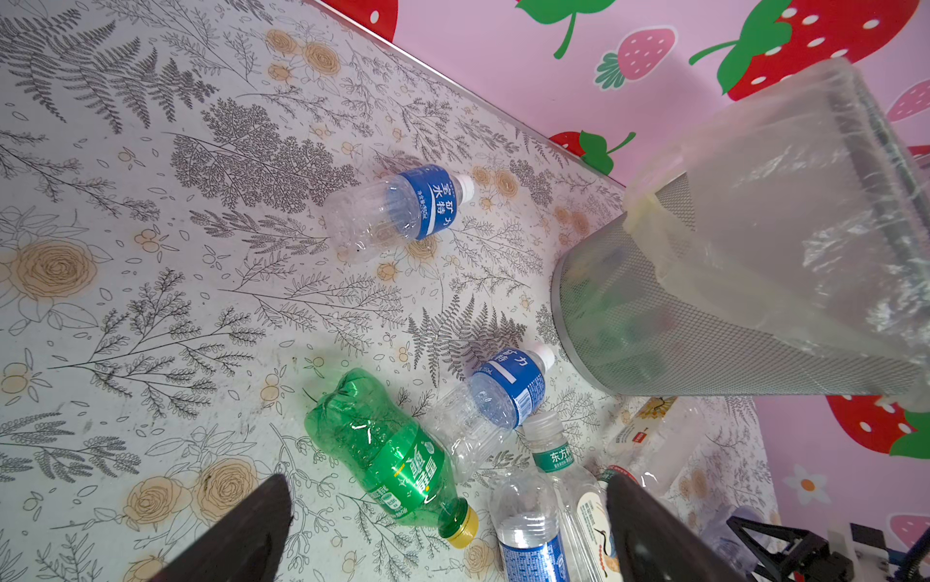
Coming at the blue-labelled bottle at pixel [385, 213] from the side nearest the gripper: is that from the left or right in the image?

Right.

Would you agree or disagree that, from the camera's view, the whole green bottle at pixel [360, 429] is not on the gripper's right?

Agree.

